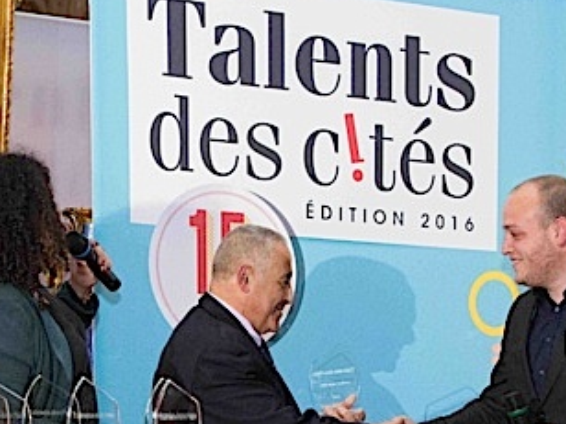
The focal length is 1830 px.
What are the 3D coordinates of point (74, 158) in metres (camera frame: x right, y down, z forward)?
(-0.67, -0.17, 5.85)

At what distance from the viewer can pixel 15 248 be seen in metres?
3.84

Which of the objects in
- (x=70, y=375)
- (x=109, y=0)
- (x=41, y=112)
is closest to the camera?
(x=70, y=375)

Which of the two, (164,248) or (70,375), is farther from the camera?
(164,248)

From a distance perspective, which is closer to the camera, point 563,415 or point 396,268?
point 563,415

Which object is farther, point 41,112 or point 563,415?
point 41,112

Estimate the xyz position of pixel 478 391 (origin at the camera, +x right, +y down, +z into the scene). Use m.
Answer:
(0.56, 0.52, 5.27)

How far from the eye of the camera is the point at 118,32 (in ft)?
15.6

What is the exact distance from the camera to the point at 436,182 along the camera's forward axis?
5.21 metres

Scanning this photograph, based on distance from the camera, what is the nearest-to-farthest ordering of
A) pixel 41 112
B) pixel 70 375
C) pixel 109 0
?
pixel 70 375
pixel 109 0
pixel 41 112

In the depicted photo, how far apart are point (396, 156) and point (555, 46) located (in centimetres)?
65

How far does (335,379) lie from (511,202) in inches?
32.6

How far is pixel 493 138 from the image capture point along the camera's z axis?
5310 millimetres

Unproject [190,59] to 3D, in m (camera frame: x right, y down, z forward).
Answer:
(-0.25, -0.41, 4.87)

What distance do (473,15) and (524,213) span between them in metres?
1.08

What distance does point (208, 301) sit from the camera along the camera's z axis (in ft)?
13.3

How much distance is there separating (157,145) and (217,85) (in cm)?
25

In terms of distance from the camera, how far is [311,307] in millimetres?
5033

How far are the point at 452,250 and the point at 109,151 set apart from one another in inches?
43.5

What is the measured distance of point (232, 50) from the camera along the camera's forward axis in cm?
494

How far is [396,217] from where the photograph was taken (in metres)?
5.16

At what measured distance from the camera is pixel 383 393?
512 cm

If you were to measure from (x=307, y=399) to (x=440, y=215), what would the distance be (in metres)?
0.67
